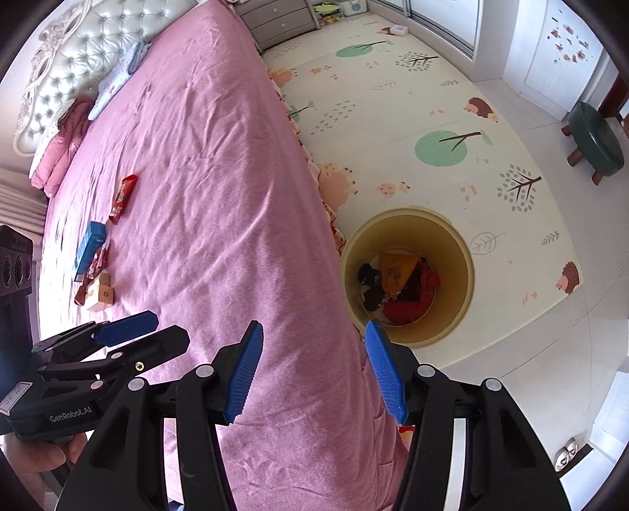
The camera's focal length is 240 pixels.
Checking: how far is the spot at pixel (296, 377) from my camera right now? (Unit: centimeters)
22.6 centimeters, roughly.
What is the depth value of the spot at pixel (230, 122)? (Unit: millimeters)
Maybe 327 millimeters.
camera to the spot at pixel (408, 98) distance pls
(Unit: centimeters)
It's about 76.5 centimeters away.
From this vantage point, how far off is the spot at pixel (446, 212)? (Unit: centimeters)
The camera is 68.1 centimeters from the spot at pixel (446, 212).
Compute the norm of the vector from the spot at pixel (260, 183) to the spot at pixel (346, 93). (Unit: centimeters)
Close to 87.1 centimeters.
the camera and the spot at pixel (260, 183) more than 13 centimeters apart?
yes
